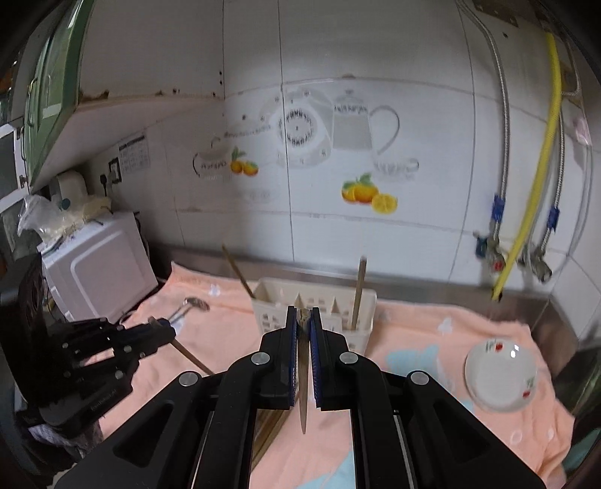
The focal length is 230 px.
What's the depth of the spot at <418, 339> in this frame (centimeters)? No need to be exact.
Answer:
42
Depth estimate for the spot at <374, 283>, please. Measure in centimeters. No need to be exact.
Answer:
43
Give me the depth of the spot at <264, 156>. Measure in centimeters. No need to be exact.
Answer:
41
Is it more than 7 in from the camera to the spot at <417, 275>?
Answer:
yep
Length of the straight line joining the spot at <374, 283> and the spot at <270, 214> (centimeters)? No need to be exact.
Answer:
25
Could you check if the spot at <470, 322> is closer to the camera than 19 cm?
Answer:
nope
